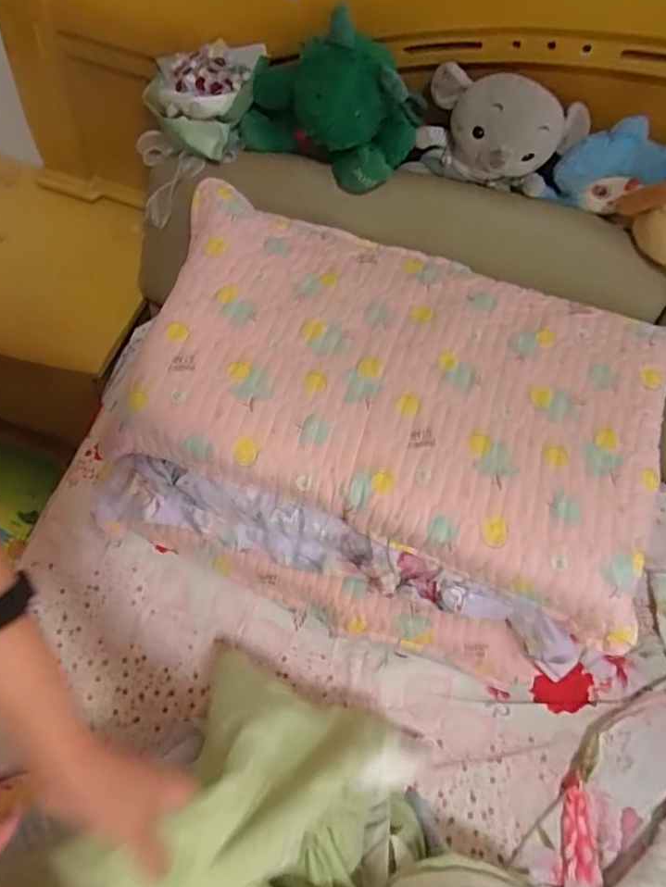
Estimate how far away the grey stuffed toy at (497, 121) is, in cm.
81.0
